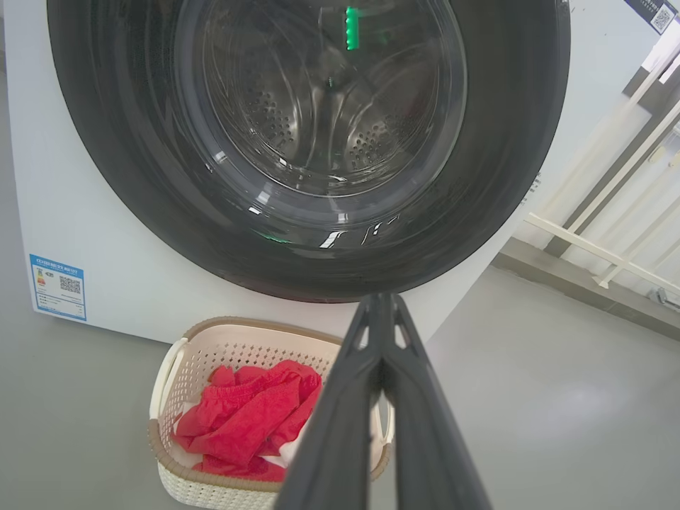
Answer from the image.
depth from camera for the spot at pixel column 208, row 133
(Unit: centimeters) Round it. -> approx. 41 centimetres
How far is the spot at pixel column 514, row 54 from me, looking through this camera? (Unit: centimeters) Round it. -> approx. 30 centimetres
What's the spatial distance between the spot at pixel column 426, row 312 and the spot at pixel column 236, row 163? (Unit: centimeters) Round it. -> approx. 35 centimetres
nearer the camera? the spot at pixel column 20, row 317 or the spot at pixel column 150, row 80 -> the spot at pixel column 150, row 80
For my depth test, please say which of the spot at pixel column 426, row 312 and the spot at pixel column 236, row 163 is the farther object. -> the spot at pixel column 426, row 312
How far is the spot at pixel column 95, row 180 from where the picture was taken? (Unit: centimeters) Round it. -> approx. 42 centimetres
